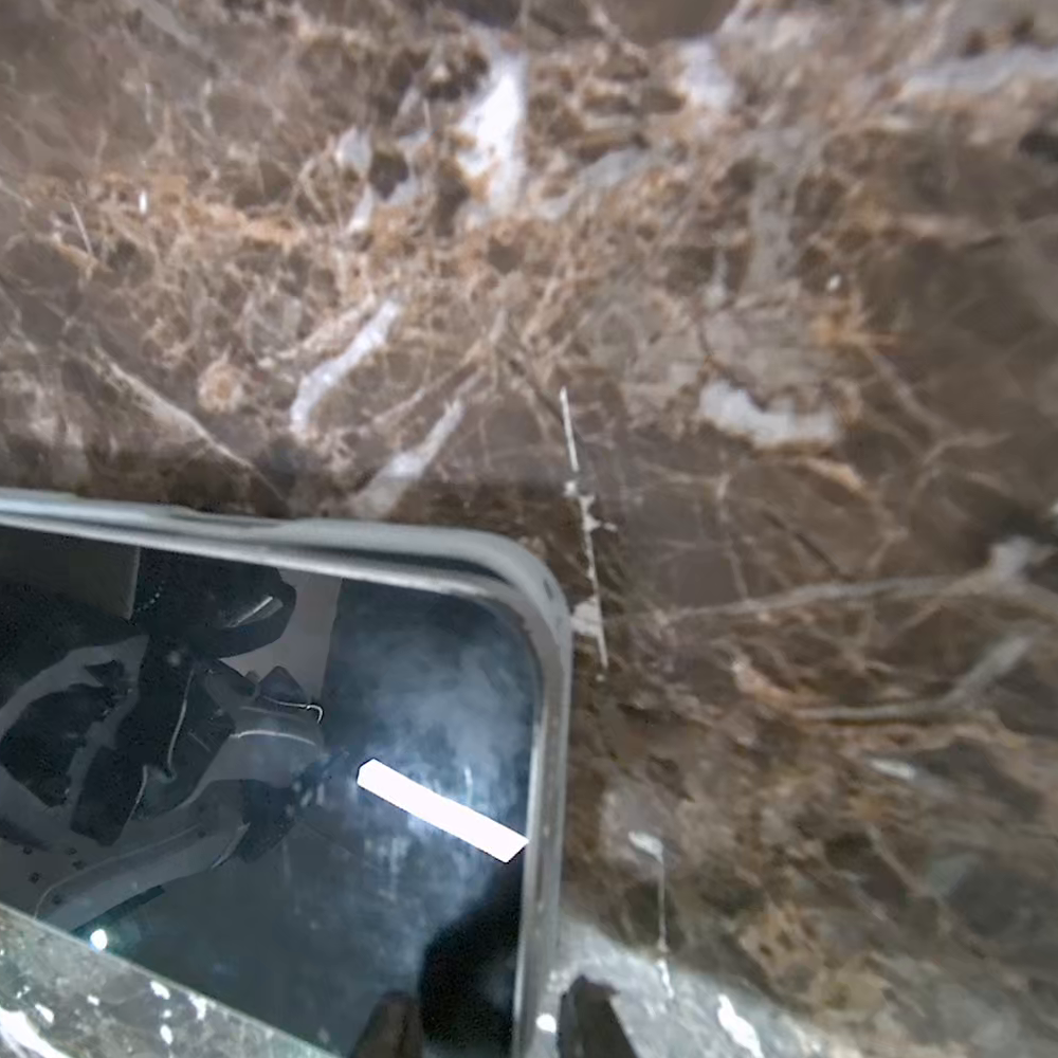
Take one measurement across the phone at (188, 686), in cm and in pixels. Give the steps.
Real size ≈ 7.5 cm
Edges: (162, 976), (204, 515)
Size in pixels = √((204 − 162)² + (976 − 515)²) = 463 px
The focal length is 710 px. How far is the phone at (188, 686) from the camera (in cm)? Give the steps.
Distance from the camera = focal length × real size / size in pixels = 710 × 7.5 / 463 = 11.5 cm
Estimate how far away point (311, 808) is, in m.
0.10
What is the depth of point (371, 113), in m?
0.09
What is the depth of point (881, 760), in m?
0.09
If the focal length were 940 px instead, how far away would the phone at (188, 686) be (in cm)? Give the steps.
Distance from the camera = focal length × real size / size in pixels = 940 × 7.5 / 463 = 15.2 cm
